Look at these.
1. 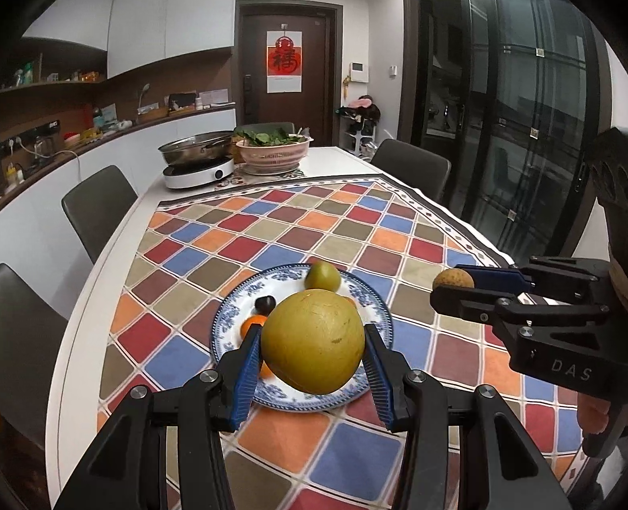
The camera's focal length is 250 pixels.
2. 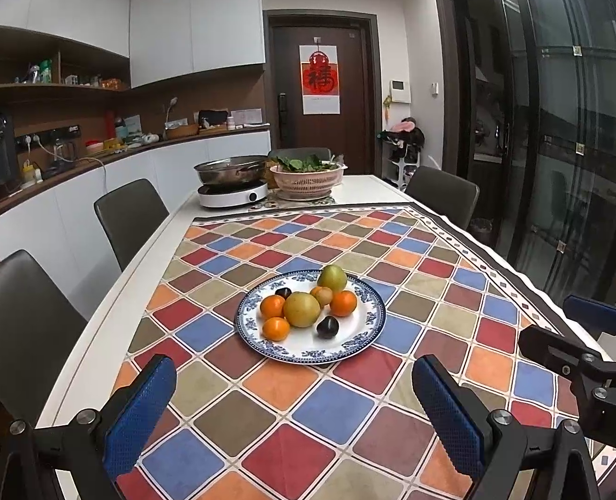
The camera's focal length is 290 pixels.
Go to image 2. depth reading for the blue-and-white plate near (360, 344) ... 347 mm.
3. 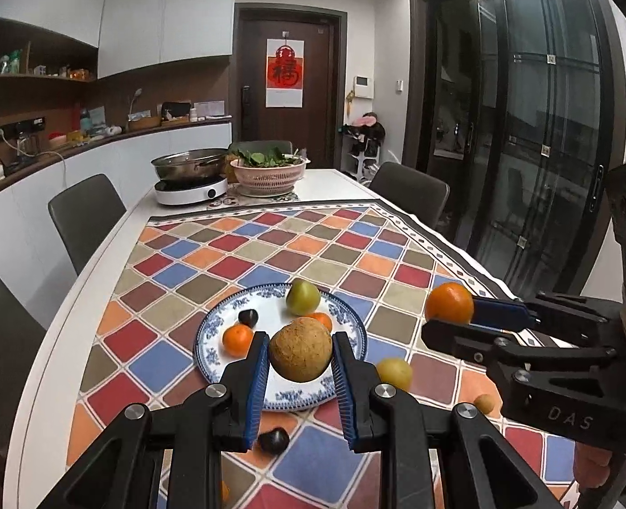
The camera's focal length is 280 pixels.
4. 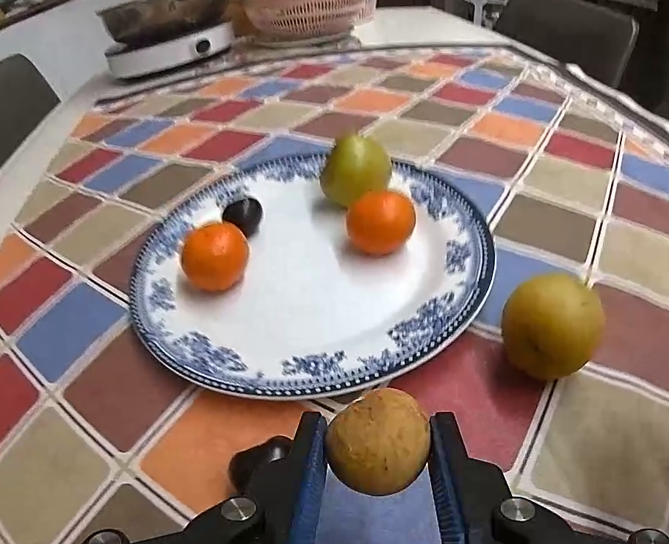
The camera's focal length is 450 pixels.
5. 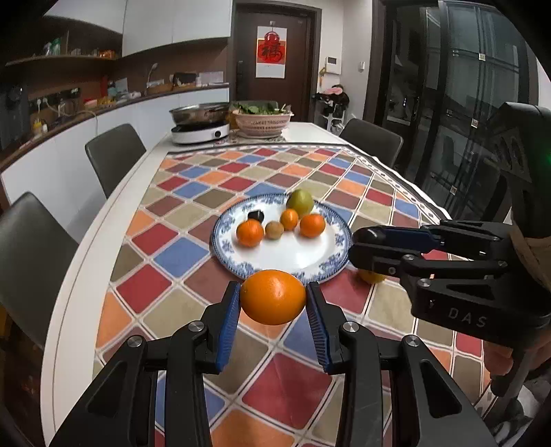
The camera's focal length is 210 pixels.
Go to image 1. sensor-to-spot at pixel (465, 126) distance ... 1241 mm.
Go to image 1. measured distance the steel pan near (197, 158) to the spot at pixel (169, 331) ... 567 mm.
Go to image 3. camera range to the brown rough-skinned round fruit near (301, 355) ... 102 mm.
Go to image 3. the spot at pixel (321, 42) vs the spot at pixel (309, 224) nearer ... The spot at pixel (309, 224).
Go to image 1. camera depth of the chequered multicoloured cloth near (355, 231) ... 484 mm.
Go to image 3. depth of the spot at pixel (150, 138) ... 1574 mm.
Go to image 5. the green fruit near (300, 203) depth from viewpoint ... 347 mm.
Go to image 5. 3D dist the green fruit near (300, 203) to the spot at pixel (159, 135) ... 1910 mm.
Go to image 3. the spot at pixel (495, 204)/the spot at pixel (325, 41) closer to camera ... The spot at pixel (495, 204).
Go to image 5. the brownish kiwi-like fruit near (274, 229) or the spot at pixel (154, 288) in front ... The spot at pixel (154, 288).
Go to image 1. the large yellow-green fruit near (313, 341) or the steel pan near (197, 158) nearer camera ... The large yellow-green fruit.
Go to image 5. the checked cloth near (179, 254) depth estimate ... 297 mm.
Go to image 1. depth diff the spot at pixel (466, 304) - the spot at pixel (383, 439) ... -65 mm.
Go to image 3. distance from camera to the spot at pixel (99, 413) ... 203 mm.
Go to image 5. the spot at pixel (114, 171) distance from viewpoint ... 643 mm.
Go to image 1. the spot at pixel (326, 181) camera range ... 724 mm.
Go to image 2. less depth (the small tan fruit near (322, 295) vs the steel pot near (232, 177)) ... The small tan fruit.
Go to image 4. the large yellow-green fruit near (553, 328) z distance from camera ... 170 mm.
